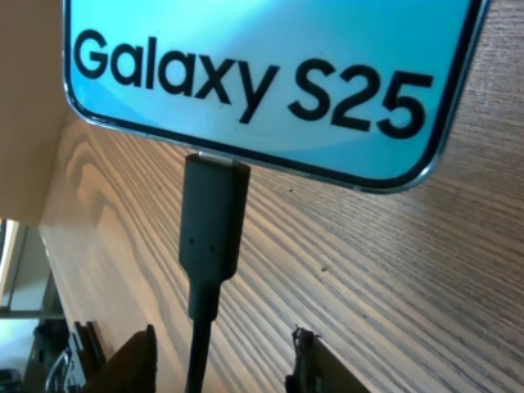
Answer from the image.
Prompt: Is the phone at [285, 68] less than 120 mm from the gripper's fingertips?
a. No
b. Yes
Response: b. Yes

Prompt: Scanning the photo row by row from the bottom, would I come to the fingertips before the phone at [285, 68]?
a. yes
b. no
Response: a. yes

